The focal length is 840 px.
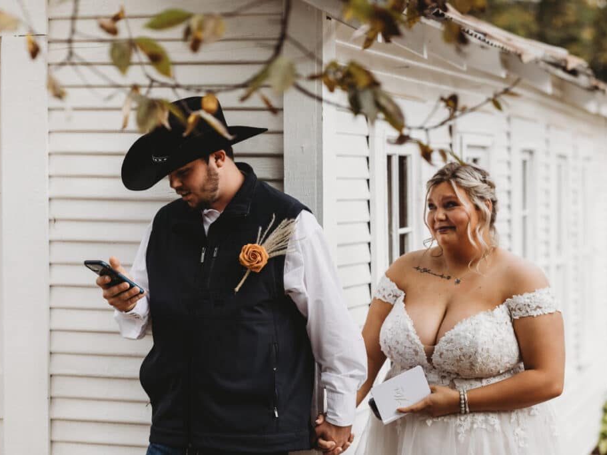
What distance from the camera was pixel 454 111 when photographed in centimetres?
247

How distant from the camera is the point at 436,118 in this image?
5.79 meters

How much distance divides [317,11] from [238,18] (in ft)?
1.24

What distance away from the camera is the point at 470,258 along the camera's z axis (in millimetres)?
4003

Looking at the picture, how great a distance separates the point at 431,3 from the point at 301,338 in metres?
1.53

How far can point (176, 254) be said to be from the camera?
355 cm

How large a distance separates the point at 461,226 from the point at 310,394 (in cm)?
106

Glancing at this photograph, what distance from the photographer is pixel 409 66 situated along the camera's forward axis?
5417 millimetres

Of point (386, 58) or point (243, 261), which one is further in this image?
point (386, 58)

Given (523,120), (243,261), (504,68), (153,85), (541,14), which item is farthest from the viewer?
(541,14)

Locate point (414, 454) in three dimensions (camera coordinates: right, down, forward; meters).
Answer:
(0.52, 1.07, 3.96)

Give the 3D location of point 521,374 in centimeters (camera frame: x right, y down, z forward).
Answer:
(98, 66, 381)

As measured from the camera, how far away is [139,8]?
4.09 m

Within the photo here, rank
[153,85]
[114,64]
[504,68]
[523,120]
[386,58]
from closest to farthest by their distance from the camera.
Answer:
[114,64] → [153,85] → [386,58] → [504,68] → [523,120]

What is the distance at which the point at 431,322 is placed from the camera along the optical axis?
3924 mm

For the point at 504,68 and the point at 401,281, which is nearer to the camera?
the point at 401,281

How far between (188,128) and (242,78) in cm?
204

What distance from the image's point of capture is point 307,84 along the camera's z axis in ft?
12.8

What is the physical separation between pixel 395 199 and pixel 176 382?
2.35 meters

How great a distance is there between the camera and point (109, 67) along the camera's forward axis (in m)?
4.14

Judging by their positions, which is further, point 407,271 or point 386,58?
point 386,58

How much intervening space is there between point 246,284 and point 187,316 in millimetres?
277

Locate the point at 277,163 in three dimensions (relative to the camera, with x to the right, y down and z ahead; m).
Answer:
(-0.12, -0.30, 4.01)
